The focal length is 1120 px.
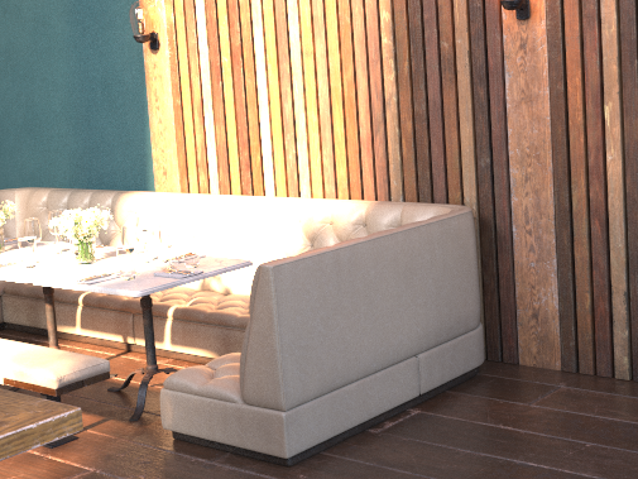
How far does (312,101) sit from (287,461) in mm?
2509

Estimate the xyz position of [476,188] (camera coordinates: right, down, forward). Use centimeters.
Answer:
(83, -27, 589)

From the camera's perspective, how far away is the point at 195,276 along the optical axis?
17.7 ft

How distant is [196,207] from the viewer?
6.97 meters

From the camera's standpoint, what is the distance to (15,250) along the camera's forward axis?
6.54 metres

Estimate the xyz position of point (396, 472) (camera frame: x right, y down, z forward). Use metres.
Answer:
(0.31, 0.93, 4.55)

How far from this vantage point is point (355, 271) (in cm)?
492

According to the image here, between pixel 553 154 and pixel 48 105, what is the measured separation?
4.19 m

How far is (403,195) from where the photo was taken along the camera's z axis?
621cm

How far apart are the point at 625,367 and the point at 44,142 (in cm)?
473

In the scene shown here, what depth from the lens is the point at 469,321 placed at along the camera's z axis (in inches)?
222

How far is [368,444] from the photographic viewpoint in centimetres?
489

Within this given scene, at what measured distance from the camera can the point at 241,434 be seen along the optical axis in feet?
15.7

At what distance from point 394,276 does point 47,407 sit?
2941 mm

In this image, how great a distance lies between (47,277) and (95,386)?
763 millimetres

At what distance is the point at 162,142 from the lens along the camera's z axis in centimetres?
742

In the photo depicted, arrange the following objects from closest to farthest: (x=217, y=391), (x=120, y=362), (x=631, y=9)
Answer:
(x=217, y=391) < (x=631, y=9) < (x=120, y=362)

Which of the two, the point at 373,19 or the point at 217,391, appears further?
the point at 373,19

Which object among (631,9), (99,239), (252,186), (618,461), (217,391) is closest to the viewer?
(618,461)

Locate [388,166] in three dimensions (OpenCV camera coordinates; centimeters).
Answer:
(39, -41, 625)

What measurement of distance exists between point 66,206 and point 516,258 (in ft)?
11.5

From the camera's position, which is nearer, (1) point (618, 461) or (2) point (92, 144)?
(1) point (618, 461)

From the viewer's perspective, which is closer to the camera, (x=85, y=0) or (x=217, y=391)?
(x=217, y=391)
